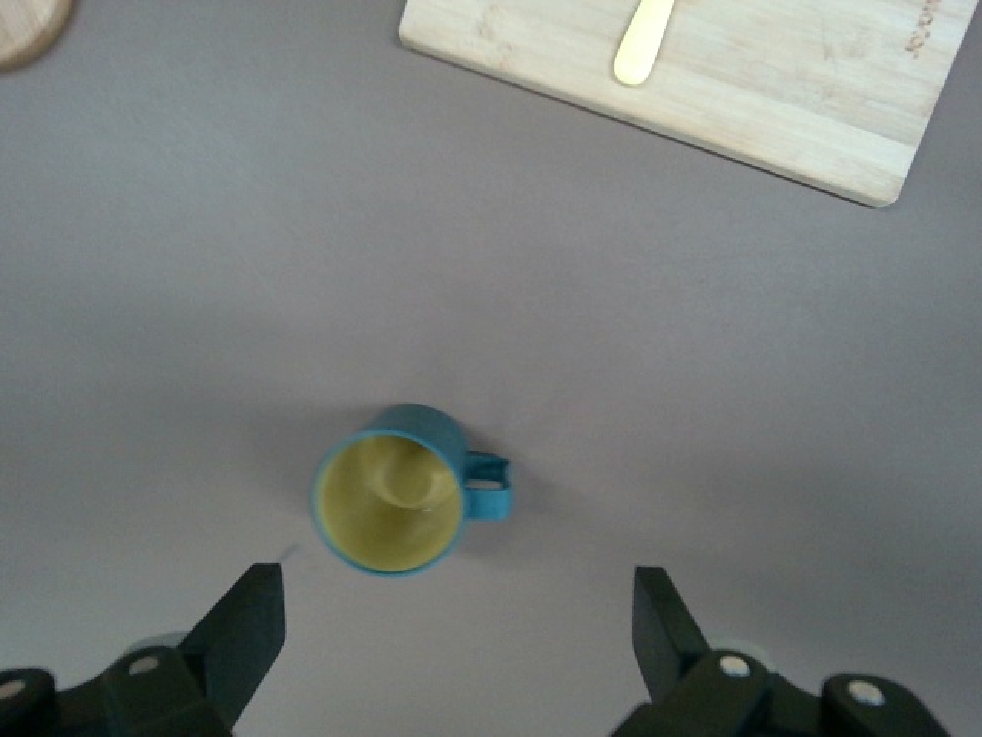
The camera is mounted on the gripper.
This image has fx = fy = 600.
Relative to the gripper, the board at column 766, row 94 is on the right.
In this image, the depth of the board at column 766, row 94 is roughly 365 millimeters.
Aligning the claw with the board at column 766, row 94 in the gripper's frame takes 177 millimeters right and 217 millimeters up.
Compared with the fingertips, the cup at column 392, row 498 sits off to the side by 58 millimeters left.
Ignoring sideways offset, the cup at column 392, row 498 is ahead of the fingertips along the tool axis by 225 millimeters.
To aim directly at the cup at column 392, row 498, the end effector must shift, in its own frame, down.
